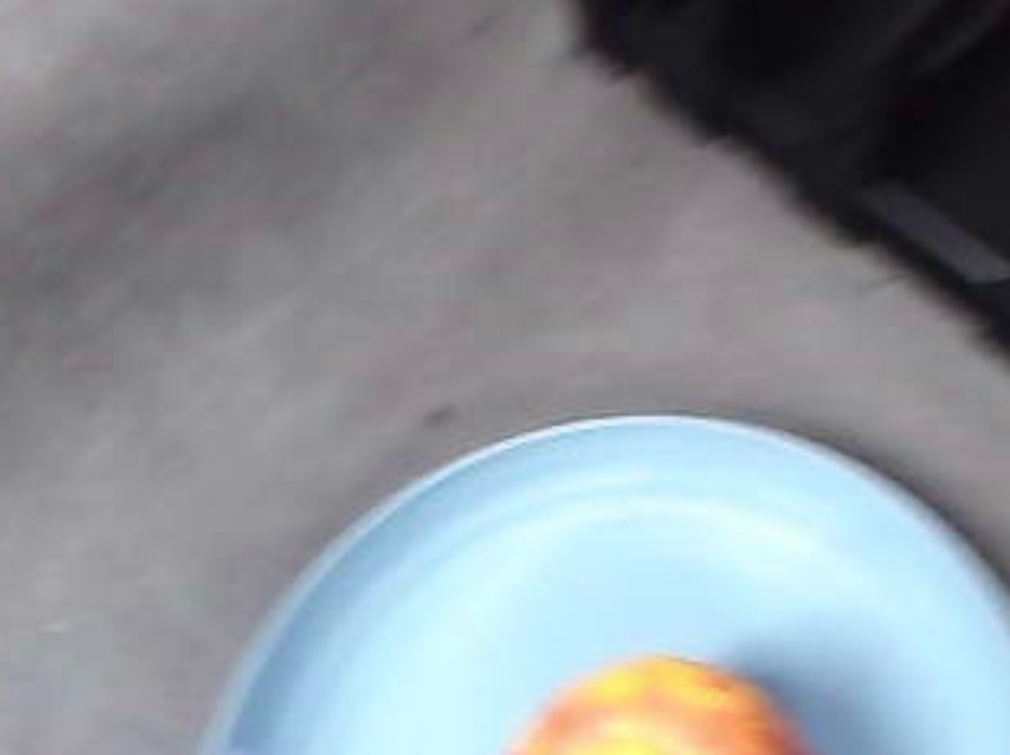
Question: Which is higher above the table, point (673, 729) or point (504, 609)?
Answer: Point (673, 729).

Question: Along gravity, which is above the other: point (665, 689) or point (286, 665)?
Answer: Point (665, 689).

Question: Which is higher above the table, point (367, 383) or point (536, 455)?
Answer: Point (536, 455).

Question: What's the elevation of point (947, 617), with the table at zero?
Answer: ~1.6 centimeters.

